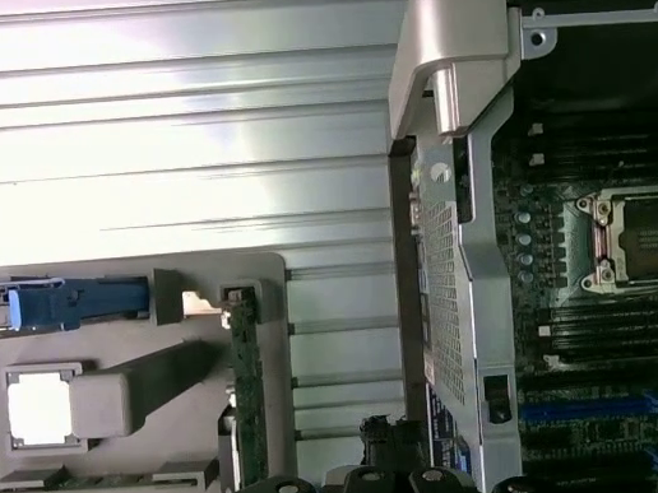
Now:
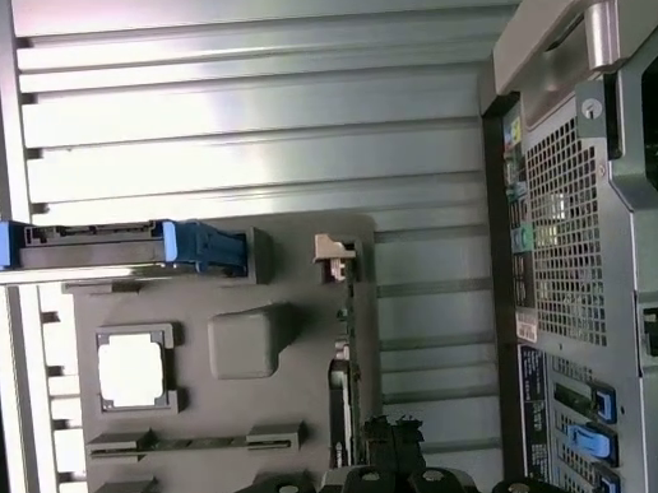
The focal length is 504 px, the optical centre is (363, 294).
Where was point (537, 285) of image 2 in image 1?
[432, 330]
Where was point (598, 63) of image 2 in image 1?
[444, 128]
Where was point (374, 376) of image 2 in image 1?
[284, 414]
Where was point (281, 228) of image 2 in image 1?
[190, 268]
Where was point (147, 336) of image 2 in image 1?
[56, 375]
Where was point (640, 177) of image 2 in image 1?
[488, 241]
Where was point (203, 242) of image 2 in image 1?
[67, 302]
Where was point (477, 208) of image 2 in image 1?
[390, 246]
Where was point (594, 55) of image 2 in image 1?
[441, 121]
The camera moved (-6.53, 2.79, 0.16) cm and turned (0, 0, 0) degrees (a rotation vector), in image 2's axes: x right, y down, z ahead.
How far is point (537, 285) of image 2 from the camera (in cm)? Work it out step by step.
Match in image 1: (432, 330)
Lens distortion: small
Without the rotation = (432, 330) rotated by (0, 0, 0) degrees = (432, 330)
Parallax in x = 432 - 537 = -105 px
Pixels from centre = 432 - 363 = 69 px
Depth = (focal length · move right - pixels from centre · move ahead) / parallax = (504 · (-6.53) - 69 · 0.16) / (-105) = (-3291.12 - 11.04) / (-105) = -3302.16 / (-105) = 31.4 cm
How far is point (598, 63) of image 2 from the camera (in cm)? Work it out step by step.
Match in image 1: (444, 128)
Lens distortion: small
Without the rotation = (444, 128) rotated by (0, 0, 0) degrees = (444, 128)
Parallax in x = 444 - 598 = -154 px
Pixels from centre = 444 - 363 = 81 px
Depth = (focal length · move right - pixels from centre · move ahead) / parallax = (504 · (-6.53) - 81 · 0.16) / (-154) = (-3291.12 - 12.96) / (-154) = -3304.08 / (-154) = 21.5 cm
